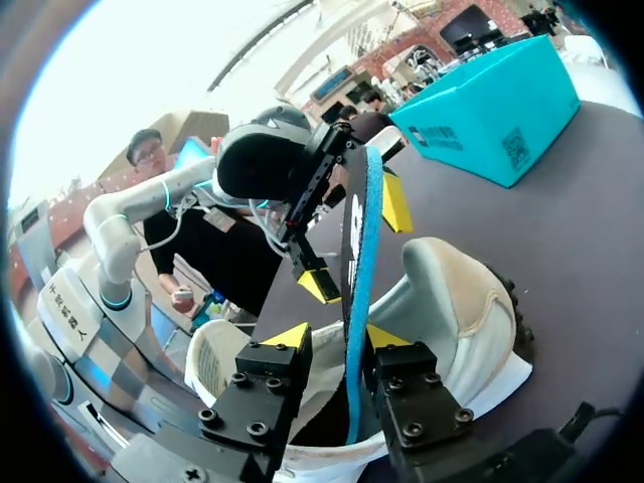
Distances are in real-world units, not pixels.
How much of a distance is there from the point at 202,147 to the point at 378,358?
1.690 m

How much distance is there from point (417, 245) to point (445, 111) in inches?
9.55

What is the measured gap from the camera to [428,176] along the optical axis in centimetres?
40.1

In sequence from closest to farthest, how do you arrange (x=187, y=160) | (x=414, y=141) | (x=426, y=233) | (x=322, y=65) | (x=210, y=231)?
1. (x=426, y=233)
2. (x=414, y=141)
3. (x=210, y=231)
4. (x=187, y=160)
5. (x=322, y=65)

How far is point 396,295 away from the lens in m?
0.122

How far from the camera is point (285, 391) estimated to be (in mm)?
62

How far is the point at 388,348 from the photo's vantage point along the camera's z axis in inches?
3.15

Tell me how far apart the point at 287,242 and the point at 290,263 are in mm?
541

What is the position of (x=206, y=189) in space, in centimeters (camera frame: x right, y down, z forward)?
(-41.5, -18.4, 56.6)

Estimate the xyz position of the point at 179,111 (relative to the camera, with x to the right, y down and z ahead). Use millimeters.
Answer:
(-4518, -3908, 3835)

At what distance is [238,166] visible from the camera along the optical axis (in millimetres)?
154

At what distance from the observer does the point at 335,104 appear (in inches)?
214.08

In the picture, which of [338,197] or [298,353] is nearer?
[298,353]

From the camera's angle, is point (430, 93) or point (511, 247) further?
point (430, 93)

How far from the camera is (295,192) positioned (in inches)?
7.83

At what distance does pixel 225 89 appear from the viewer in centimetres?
494.8

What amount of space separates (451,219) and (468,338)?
0.241m

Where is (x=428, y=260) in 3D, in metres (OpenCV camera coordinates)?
(0.036, 0.005, 0.079)

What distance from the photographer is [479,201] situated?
9.23 inches

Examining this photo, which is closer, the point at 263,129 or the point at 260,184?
the point at 263,129

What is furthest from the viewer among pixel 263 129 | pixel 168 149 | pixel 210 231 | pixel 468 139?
pixel 168 149

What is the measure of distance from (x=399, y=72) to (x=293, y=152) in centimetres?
613.7

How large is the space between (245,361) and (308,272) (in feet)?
0.390
